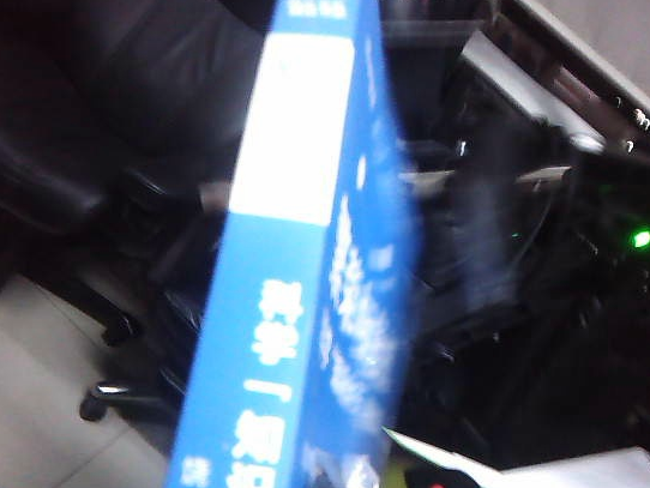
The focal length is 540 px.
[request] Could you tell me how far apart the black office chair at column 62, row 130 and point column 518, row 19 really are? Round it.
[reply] Roughly 4 ft
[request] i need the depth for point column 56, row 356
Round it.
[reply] Roughly 4 ft
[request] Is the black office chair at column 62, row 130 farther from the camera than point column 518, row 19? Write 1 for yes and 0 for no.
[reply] 0
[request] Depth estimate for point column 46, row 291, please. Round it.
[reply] Roughly 5 ft
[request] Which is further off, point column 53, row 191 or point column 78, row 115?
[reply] Point column 78, row 115
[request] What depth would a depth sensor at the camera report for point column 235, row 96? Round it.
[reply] Roughly 4 ft
